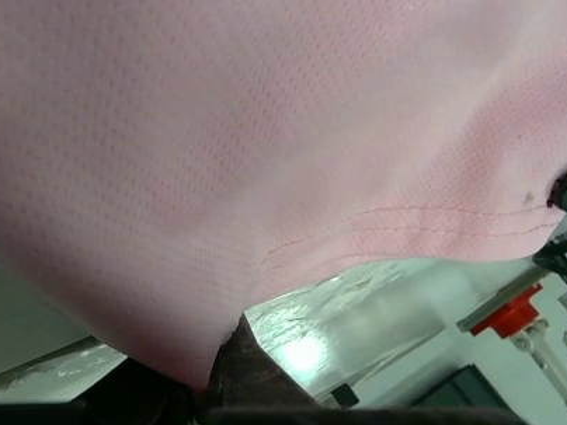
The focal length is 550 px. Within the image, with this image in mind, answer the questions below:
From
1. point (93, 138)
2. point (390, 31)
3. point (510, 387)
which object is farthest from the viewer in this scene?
point (510, 387)

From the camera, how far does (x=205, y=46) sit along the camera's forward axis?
0.065m

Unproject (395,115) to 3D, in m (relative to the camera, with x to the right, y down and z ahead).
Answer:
(0.021, -0.018, 0.109)

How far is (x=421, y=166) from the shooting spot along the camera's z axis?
0.133m

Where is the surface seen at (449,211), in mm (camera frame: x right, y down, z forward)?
(44, 0, 150)

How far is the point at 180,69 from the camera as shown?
2.55 inches

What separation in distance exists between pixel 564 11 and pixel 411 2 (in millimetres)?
52

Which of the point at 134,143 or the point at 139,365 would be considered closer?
the point at 134,143

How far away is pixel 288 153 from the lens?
0.094 m

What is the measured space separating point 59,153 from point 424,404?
283.3 centimetres

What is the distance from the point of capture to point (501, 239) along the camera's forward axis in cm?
16.5

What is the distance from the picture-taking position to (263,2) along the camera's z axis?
0.065 m

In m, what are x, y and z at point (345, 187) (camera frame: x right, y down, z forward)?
(0.013, -0.005, 0.120)

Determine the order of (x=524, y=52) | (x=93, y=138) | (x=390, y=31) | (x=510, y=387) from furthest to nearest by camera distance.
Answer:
1. (x=510, y=387)
2. (x=524, y=52)
3. (x=390, y=31)
4. (x=93, y=138)

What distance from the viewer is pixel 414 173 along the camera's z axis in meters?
0.134

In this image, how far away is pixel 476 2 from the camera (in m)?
0.094

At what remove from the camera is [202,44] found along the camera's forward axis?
0.210ft

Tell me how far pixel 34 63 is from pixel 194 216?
0.039 metres

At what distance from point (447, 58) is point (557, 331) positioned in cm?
148.4

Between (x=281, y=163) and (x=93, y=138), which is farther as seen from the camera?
(x=281, y=163)

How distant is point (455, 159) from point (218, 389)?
0.087 m

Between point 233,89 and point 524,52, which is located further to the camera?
point 524,52

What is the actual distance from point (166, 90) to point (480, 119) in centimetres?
9.0
